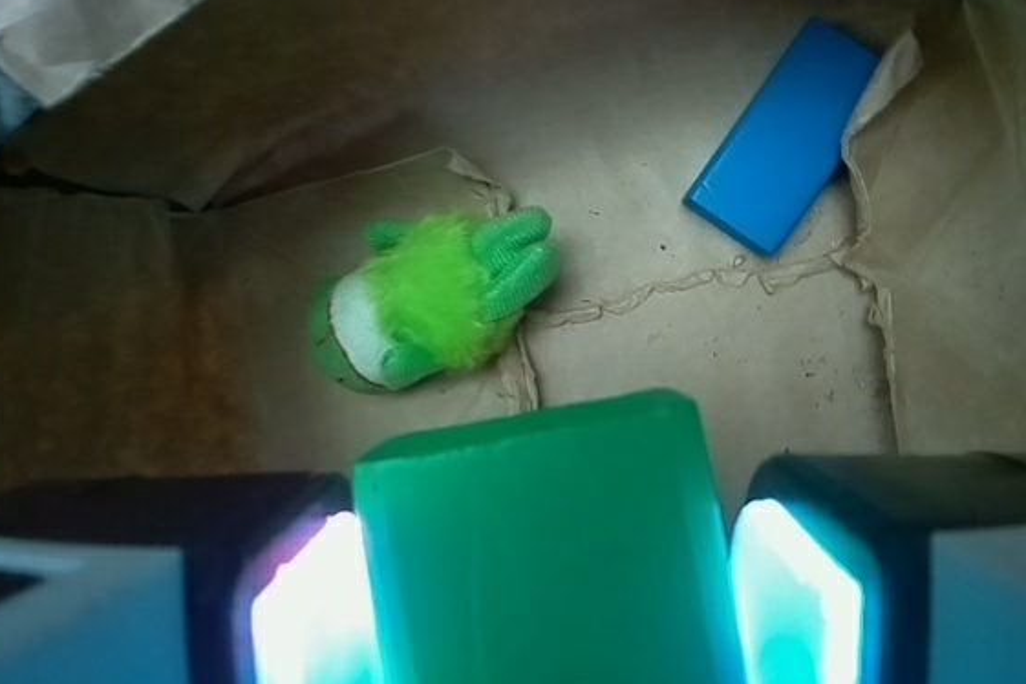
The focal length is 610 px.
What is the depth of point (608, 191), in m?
0.199
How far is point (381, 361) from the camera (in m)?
0.167
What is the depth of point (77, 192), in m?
0.151
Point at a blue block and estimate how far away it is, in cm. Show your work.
Pixel: (787, 134)
Endpoints: (726, 233), (859, 41)
Size in the image = √((859 − 726)² + (233 − 41)²) = 234 px
Actual size ≈ 7.2 cm
Depth = focal length × actual size / size in the image = 610 × 7.2 / 234 = 18.8 cm
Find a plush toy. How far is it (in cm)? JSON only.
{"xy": [434, 302], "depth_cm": 16.5}
